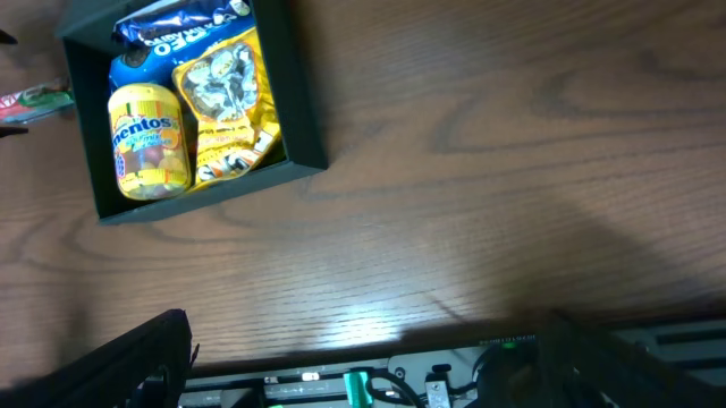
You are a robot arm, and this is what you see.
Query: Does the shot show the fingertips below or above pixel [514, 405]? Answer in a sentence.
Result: The fingertips appear above pixel [514, 405] in the shot.
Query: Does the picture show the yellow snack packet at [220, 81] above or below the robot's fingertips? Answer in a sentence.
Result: In the picture, the yellow snack packet at [220, 81] is above the robot's fingertips.
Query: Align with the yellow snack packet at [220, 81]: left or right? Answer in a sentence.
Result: Relative to my fingers, the yellow snack packet at [220, 81] is on my left.
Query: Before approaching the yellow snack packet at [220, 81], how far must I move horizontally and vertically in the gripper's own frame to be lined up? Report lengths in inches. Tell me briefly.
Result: It's 4.8 inches to the left and 1.4 inches up.
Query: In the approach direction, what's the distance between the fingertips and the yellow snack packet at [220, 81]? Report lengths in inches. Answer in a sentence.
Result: Along the tool axis, the yellow snack packet at [220, 81] sits beyond the tool tip by 10.2 inches.
